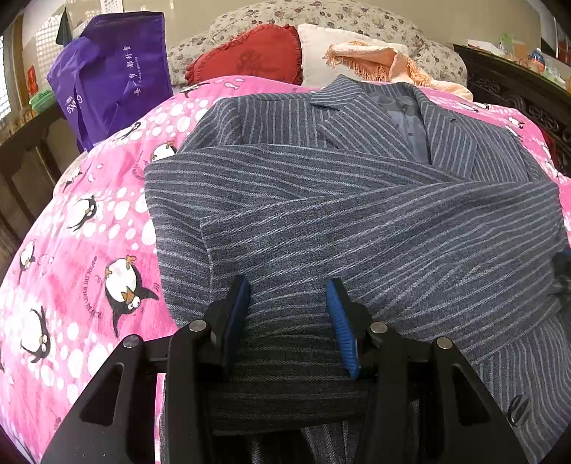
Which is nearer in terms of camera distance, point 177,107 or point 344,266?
point 344,266

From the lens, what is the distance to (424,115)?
0.197 metres

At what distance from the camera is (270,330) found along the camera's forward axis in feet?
0.364

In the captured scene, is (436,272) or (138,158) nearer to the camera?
(436,272)

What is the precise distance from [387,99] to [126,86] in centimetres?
53.7

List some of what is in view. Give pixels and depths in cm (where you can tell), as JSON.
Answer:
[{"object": "purple bag", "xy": [110, 85]}, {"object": "red heart cushion", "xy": [251, 58], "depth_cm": 57.2}, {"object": "orange fringed cloth", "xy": [385, 62], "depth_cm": 48.0}, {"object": "pink penguin bedspread", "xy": [84, 248]}, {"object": "grey pinstriped suit jacket", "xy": [363, 210], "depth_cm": 13.6}]

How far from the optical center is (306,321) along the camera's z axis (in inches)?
4.45

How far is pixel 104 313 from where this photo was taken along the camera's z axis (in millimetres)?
113

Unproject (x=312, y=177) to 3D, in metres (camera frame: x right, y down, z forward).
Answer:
(0.019, -0.038, 0.155)

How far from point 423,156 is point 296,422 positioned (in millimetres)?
224

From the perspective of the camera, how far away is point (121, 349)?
0.063 m

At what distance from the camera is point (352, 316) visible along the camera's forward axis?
86 mm

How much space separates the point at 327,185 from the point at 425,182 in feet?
0.282

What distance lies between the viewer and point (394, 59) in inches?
17.68

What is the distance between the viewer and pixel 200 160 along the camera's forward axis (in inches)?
5.98

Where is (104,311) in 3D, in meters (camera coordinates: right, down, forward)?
(-0.124, 0.055, 0.114)

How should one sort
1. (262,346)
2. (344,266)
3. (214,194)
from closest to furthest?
(262,346), (344,266), (214,194)

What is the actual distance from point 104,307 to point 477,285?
9.74 inches
